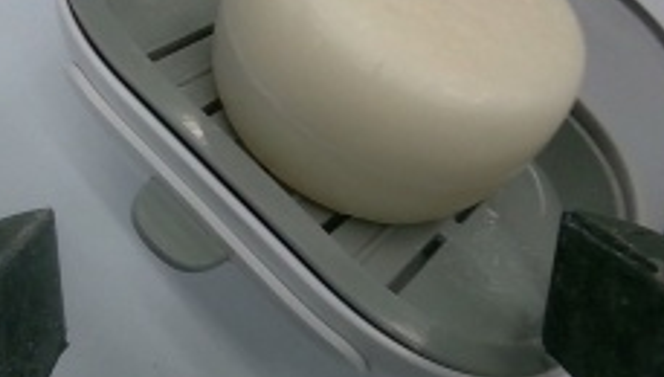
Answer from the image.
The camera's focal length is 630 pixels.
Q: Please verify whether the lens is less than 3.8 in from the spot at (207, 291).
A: No.
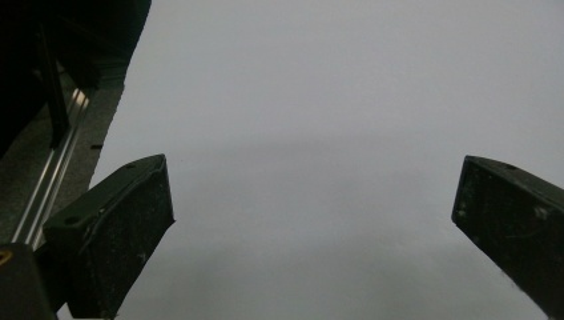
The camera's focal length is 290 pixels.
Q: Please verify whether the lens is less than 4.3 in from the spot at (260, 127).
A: No.
